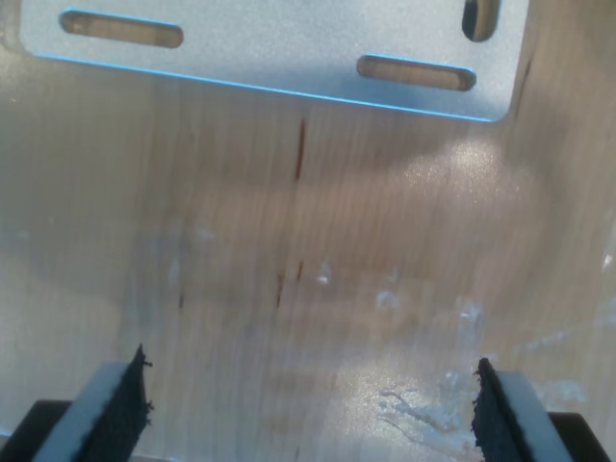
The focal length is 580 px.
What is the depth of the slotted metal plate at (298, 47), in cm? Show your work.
True size: about 12.1 cm
Edge pixels: (66, 60), (518, 60)
Size in the image = 518 - 66 = 452 px
Distance = focal length * true size / size in the image = 580 * 12.1 / 452 = 15.5 cm
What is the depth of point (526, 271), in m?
0.17
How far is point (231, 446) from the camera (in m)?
0.18
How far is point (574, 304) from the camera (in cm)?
17.5
